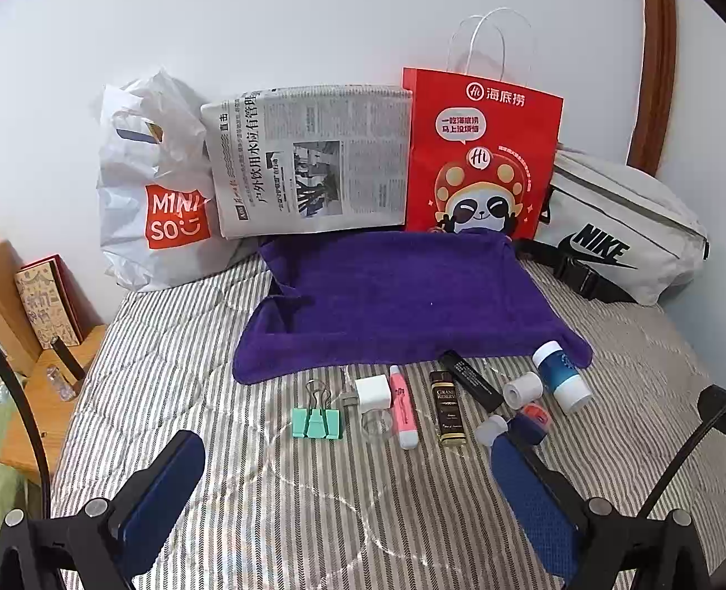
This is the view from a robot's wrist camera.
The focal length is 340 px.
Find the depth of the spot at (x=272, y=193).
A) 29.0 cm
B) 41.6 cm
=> B
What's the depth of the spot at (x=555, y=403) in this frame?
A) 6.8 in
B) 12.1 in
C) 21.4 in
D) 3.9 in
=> B
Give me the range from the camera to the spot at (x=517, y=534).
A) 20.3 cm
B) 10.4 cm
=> A
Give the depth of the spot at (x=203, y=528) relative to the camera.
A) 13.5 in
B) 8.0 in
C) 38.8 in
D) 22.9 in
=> B
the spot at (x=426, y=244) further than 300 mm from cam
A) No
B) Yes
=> B
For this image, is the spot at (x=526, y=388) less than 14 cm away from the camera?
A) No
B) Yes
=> A
